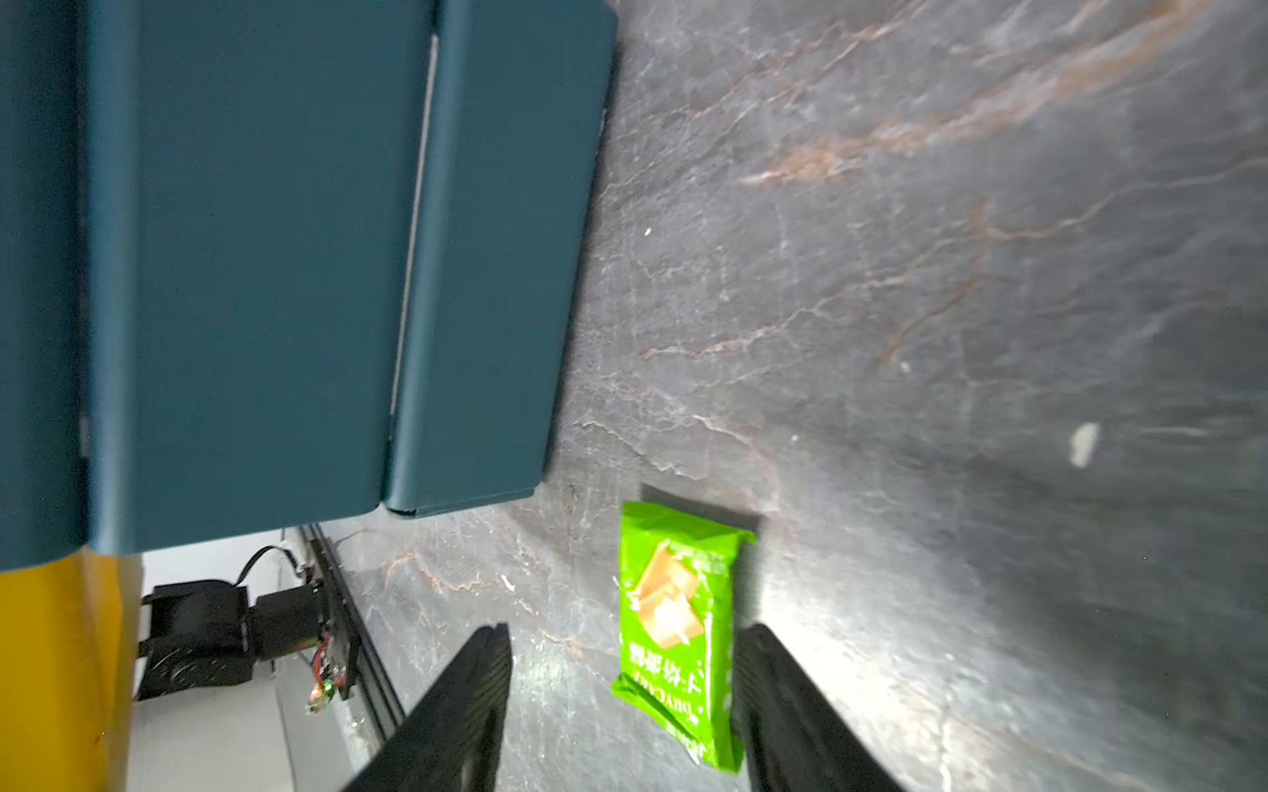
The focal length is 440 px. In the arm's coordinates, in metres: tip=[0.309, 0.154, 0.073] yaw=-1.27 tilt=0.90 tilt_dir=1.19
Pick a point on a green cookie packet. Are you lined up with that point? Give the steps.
Green cookie packet: at (680, 551)
Spot straight below the gripper: (768, 571)
Error right in the picture ≈ -0.024 m
Error up in the picture ≈ 0.004 m
Picture right, in the arm's axes = (cos(yaw), sin(yaw)) = (cos(-1.27), sin(-1.27)) = (0.296, -0.955)
Picture up, in the arm's axes = (-sin(yaw), cos(yaw)) = (0.955, 0.296)
Move = error right * picture right + error up * picture up = -0.024 * (0.296, -0.955) + 0.004 * (0.955, 0.296) = (-0.003, 0.024) m
Goal = tip + move = (0.309, 0.154) + (-0.003, 0.024) = (0.306, 0.178) m
Length of the move = sqrt((-0.003)^2 + 0.024^2) = 0.024 m
Lined up (within 0.02 m)? 0.024 >= 0.02, so no
